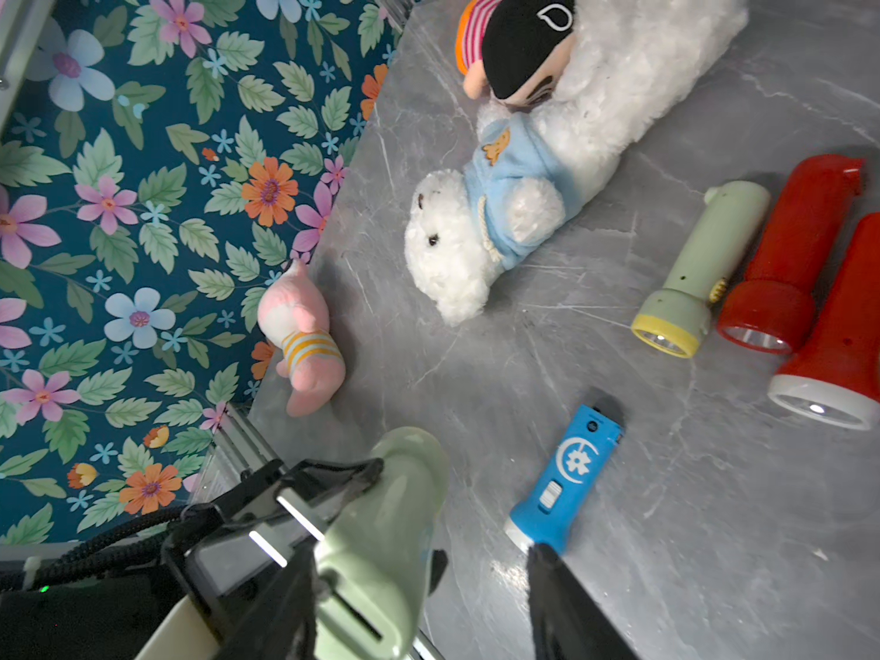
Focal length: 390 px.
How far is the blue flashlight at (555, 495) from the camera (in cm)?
28.0
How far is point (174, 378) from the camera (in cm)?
62.2
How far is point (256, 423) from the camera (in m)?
0.638
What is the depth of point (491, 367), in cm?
40.1
